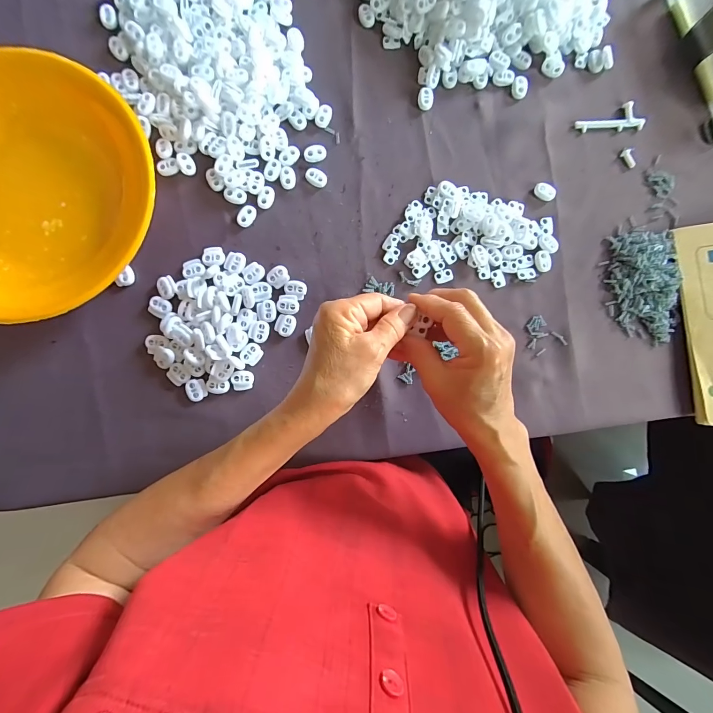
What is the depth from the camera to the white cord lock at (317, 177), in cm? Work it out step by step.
Edge pixels: (305, 177), (327, 177)
Physical span across the line of sight ≈ 2.3 cm
Span in the image = 327 − 305 = 22 px
Focal length ≈ 350 px
Distance = focal length × physical span ÷ span in the image = 350 × 2.3 ÷ 22 = 36.6 cm
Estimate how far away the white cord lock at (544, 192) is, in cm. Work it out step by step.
Edge pixels: (533, 192), (556, 192)
Physical span across the line of sight ≈ 2.5 cm
Span in the image = 556 − 533 = 23 px
Distance = focal length × physical span ÷ span in the image = 350 × 2.5 ÷ 23 = 38.0 cm
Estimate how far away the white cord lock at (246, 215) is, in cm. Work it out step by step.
Edge pixels: (246, 205), (246, 228)
Physical span across the line of sight ≈ 2.3 cm
Span in the image = 228 − 205 = 23 px
Distance = focal length × physical span ÷ span in the image = 350 × 2.3 ÷ 23 = 35.0 cm
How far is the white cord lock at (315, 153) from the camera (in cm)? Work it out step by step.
Edge pixels: (303, 154), (326, 154)
Physical span across the line of sight ≈ 2.4 cm
Span in the image = 326 − 303 = 23 px
Distance = focal length × physical span ÷ span in the image = 350 × 2.4 ÷ 23 = 36.5 cm
